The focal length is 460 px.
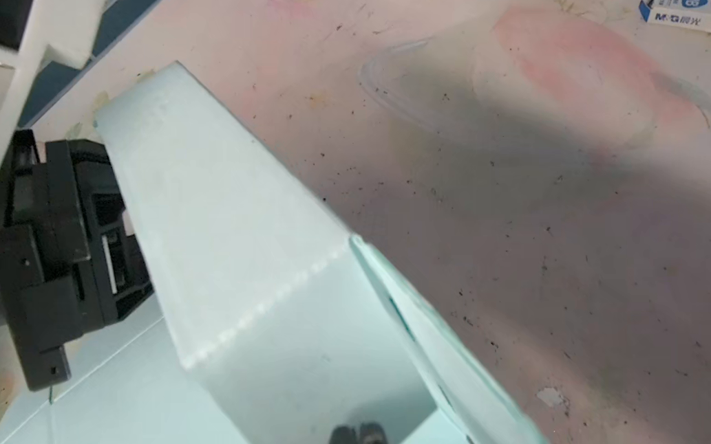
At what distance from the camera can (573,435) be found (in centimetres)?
27.7

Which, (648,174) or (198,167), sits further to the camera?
(648,174)

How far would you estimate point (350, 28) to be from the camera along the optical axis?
1.482 ft

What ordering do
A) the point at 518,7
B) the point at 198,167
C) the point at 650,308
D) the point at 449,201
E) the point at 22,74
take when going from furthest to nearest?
the point at 518,7 → the point at 449,201 → the point at 650,308 → the point at 22,74 → the point at 198,167

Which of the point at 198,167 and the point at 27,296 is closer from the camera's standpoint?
the point at 198,167

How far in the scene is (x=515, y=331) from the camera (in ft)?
1.002

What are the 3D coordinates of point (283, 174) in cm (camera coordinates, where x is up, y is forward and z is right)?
(1.1, 11.3, -1.7)

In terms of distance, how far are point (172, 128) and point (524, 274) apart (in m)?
0.248

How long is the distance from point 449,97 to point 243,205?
12.29 inches

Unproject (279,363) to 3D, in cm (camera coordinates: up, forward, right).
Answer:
(-2.5, 9.1, -1.5)

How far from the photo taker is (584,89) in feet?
1.168

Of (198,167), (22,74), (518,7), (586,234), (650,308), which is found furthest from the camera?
(518,7)

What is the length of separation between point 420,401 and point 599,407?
0.721 ft

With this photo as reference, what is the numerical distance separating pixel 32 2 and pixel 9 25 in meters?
0.010

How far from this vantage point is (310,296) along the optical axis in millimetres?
90

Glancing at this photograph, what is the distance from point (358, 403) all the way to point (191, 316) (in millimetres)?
39

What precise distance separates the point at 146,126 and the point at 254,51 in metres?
0.350

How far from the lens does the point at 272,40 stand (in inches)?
18.75

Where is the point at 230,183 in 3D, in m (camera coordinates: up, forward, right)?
(0.009, 0.117, -0.032)

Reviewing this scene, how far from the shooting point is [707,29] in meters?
0.341

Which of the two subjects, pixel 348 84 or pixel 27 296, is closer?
pixel 27 296

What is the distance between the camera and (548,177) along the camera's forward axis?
33.7 centimetres

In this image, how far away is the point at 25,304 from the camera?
0.527ft
